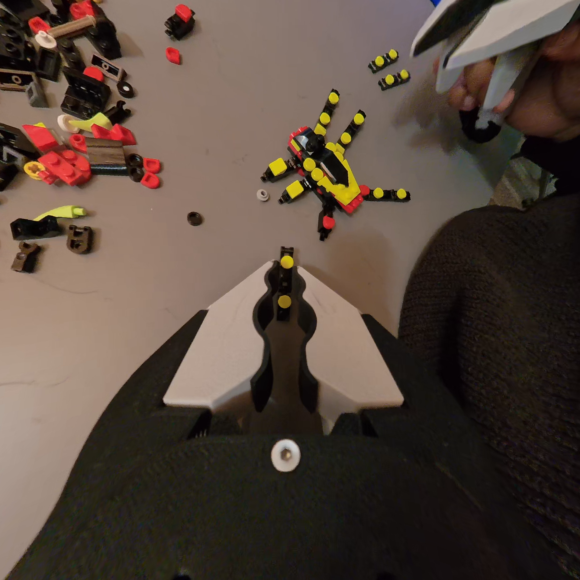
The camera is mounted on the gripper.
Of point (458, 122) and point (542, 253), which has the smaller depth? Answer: point (542, 253)
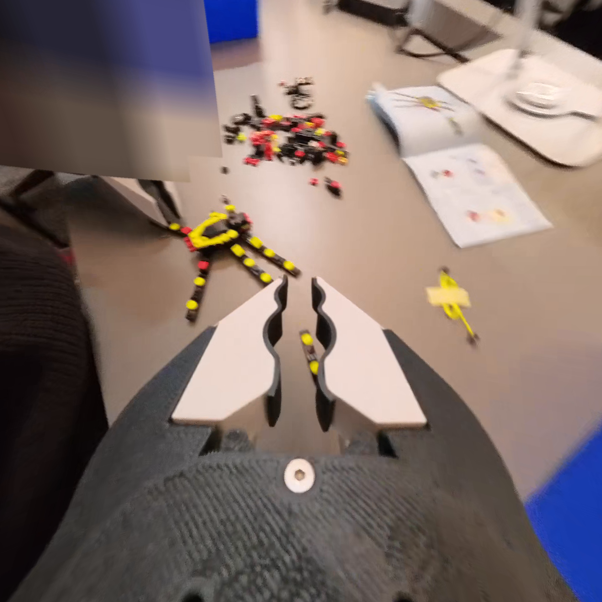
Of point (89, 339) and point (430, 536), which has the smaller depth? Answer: point (430, 536)
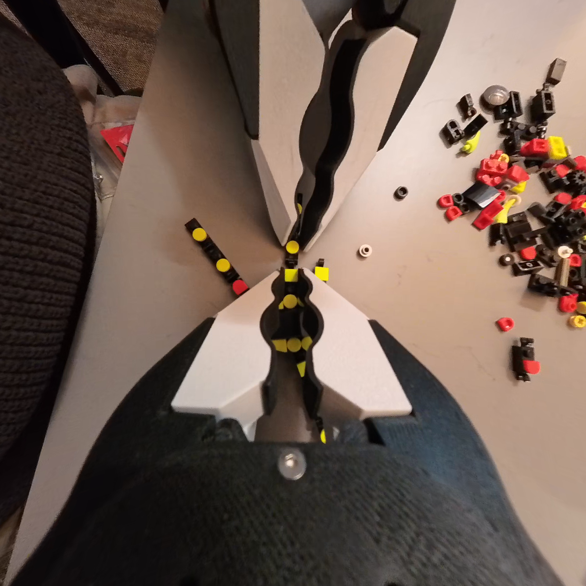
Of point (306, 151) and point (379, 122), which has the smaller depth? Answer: point (379, 122)
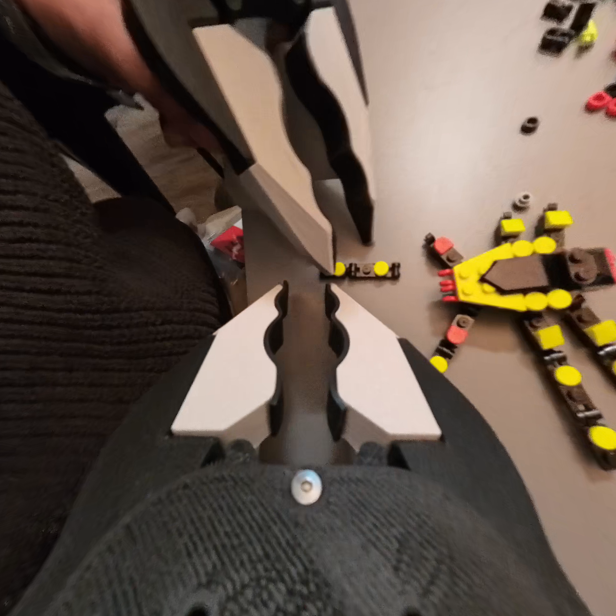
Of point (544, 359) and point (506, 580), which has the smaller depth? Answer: point (506, 580)
